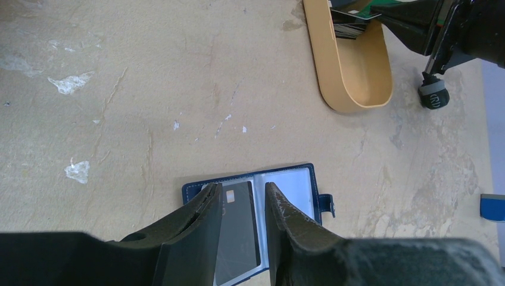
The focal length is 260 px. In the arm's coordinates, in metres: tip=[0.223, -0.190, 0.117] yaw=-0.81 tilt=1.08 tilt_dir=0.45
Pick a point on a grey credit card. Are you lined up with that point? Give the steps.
Grey credit card: at (239, 260)
Where the gripper would land if it went straight down: (190, 188)
Gap right in the picture ≈ 0.048 m
Gap up in the picture ≈ -0.067 m
Picture right, in the arm's axes = (cos(yaw), sin(yaw)) = (cos(-0.81), sin(-0.81)) = (0.689, -0.724)
Picture up, in the arm's axes = (-sin(yaw), cos(yaw)) = (0.724, 0.689)
Move = gap right × picture right + gap up × picture up = 0.048 × (0.689, -0.724) + (-0.067) × (0.724, 0.689) = (-0.015, -0.081) m
Goal = tip + move = (0.223, -0.190) + (-0.015, -0.081) = (0.208, -0.271) m
Length of the move = √((-0.015)² + (-0.081)²) = 0.082 m
Lined up (within 0.02 m)? 0.082 ≥ 0.02, so no
